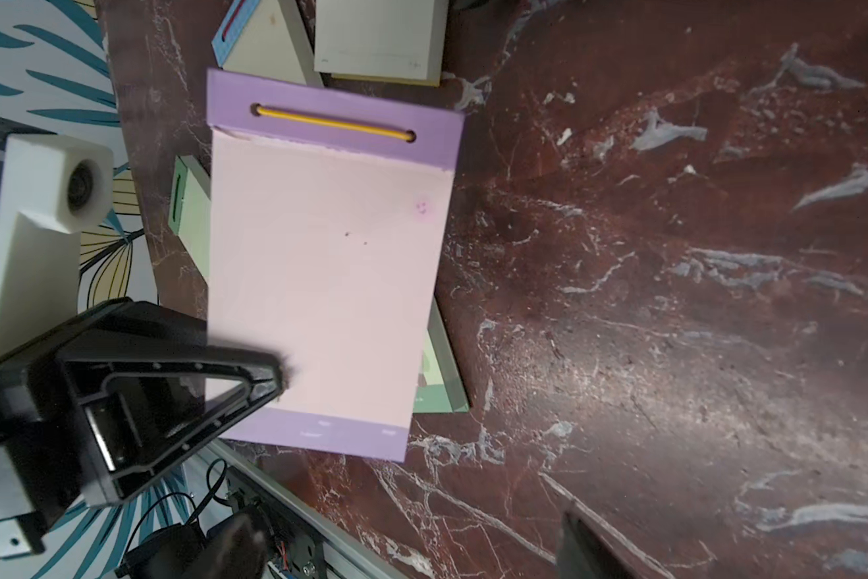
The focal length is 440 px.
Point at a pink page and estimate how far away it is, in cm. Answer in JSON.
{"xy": [327, 205], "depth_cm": 16.9}
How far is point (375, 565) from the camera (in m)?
0.40
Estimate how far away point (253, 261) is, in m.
0.18
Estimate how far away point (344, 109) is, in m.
0.16
